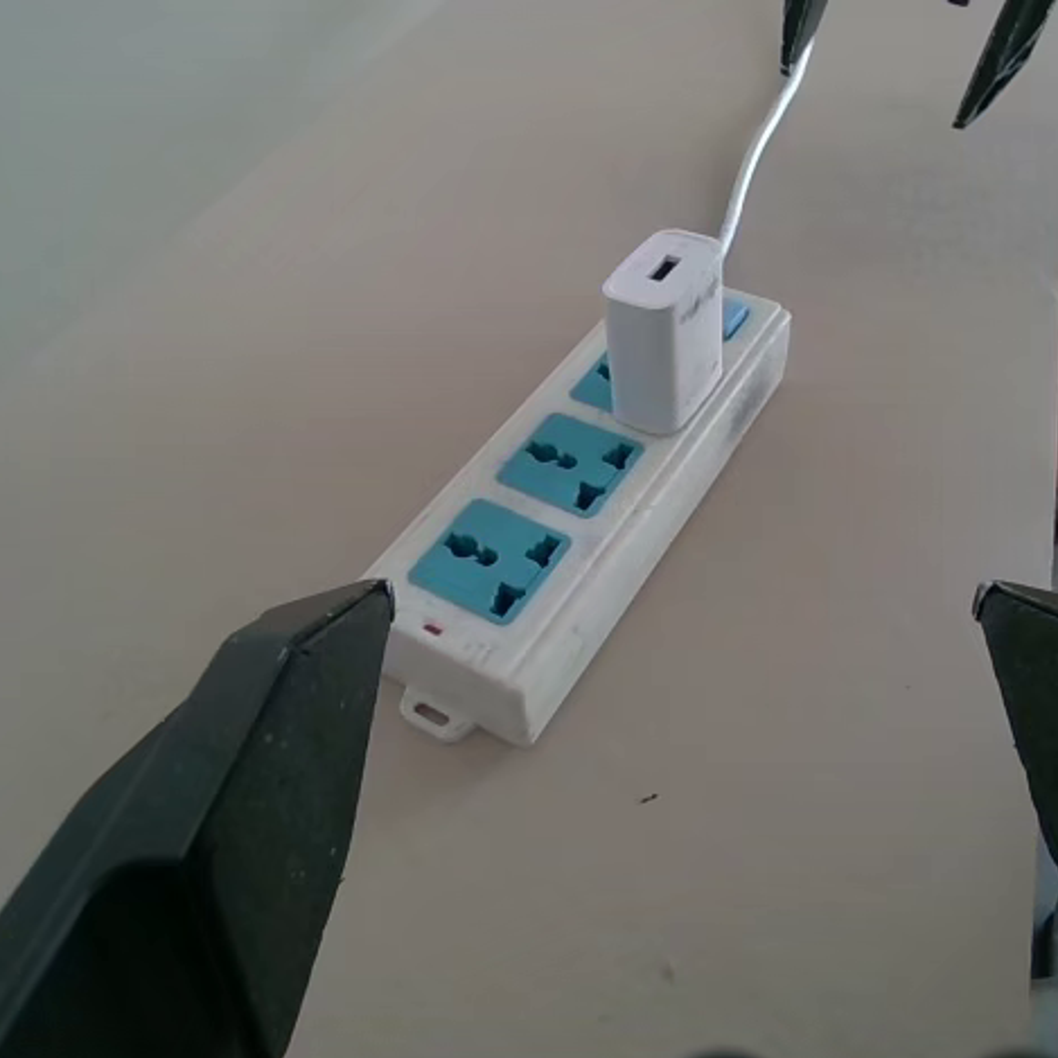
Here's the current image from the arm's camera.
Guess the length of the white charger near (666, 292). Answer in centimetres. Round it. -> 6 cm
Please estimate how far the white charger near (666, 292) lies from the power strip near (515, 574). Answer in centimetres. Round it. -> 9 cm
